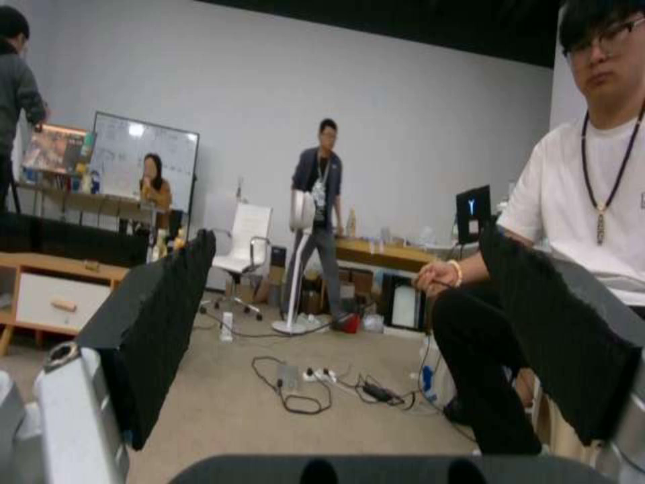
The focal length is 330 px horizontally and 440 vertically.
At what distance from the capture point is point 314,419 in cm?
153.4

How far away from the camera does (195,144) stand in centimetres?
447.8

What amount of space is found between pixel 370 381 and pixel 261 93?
3648mm

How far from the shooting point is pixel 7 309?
1657 mm

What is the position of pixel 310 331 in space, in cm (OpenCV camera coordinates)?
(-13.3, 63.6, 305.8)

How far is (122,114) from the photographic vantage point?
4.558 metres

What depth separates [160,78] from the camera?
15.146 feet

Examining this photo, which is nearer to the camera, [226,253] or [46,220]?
[46,220]

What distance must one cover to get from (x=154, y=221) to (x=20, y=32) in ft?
4.622

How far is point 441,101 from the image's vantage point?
4844mm

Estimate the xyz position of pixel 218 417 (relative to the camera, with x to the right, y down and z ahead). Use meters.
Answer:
(-0.455, 0.573, 1.400)

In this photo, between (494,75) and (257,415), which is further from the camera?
(494,75)

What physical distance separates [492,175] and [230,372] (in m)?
4.429

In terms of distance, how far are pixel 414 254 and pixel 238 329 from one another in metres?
2.036

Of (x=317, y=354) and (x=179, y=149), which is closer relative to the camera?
(x=317, y=354)

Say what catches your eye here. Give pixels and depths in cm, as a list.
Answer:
- carpet (269, 416): 147.9 cm

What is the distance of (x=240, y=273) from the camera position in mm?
2986

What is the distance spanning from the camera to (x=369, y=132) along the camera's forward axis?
15.650ft
